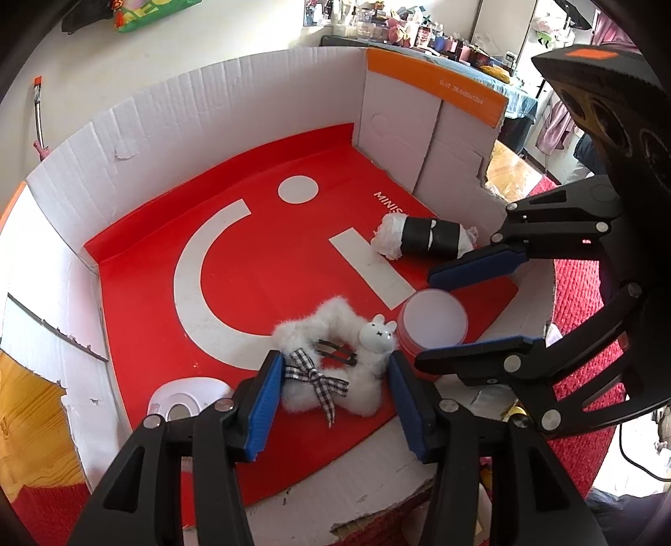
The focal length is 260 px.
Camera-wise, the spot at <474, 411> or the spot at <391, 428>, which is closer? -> The spot at <474, 411> is closest.
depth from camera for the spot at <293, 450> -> The camera is 105 mm from the spot at <293, 450>.
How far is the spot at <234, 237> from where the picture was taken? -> It's about 168 mm away.
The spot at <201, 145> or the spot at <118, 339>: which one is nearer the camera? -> the spot at <118, 339>
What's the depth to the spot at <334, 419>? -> The spot at <334, 419> sits about 111 mm away.
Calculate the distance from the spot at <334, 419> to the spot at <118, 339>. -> Roughly 148 mm.
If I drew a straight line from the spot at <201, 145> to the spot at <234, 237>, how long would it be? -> It's about 77 mm.
